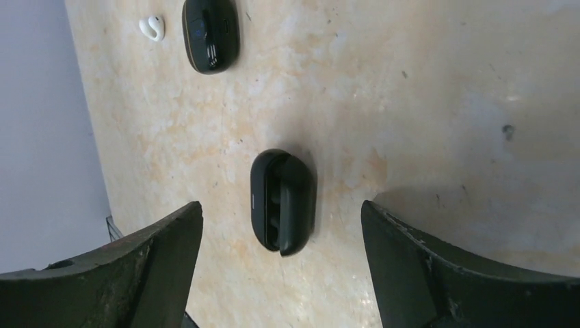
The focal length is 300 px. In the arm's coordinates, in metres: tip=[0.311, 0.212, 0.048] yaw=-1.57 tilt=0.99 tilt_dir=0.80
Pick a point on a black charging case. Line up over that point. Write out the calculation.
Black charging case: pixel (208, 15)
Spot straight below the gripper: (326, 191)
Offset right in the picture ≈ -0.078 m
Offset up in the picture ≈ 0.102 m
Picture right, in the arm's axes = (cos(yaw), sin(yaw)) = (cos(-1.57), sin(-1.57)) = (0.001, -1.000)
Picture up, in the arm's axes = (-sin(yaw), cos(yaw)) = (1.000, 0.001)
Move = offset right * picture right + offset up * picture up = -0.078 * (0.001, -1.000) + 0.102 * (1.000, 0.001) = (0.102, 0.078) m
Goal = tip + move = (0.311, 0.212) + (0.102, 0.078) = (0.413, 0.290) m
Distance to move = sqrt(0.102^2 + 0.078^2) = 0.128 m
Lined up before the move (within 0.02 m)? 0.128 >= 0.02, so no
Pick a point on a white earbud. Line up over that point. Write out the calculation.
White earbud: pixel (152, 25)
Spot straight below the gripper: (326, 191)
Offset right in the picture ≈ -0.198 m
Offset up in the picture ≈ 0.114 m
Picture right, in the arm's axes = (cos(yaw), sin(yaw)) = (cos(-1.57), sin(-1.57)) = (0.001, -1.000)
Picture up, in the arm's axes = (-sin(yaw), cos(yaw)) = (1.000, 0.001)
Move = offset right * picture right + offset up * picture up = -0.198 * (0.001, -1.000) + 0.114 * (1.000, 0.001) = (0.114, 0.198) m
Goal = tip + move = (0.311, 0.212) + (0.114, 0.198) = (0.425, 0.410) m
Distance to move = sqrt(0.114^2 + 0.198^2) = 0.228 m
Lined up before the move (within 0.02 m)? 0.228 >= 0.02, so no
